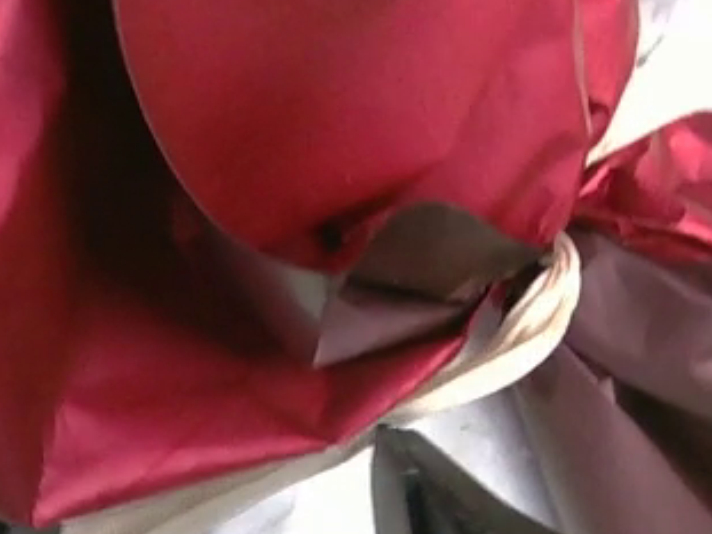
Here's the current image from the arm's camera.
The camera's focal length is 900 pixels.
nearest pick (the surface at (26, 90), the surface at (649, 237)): The surface at (26, 90).
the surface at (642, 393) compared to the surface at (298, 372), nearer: The surface at (298, 372).
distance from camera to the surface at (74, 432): 10.4cm.
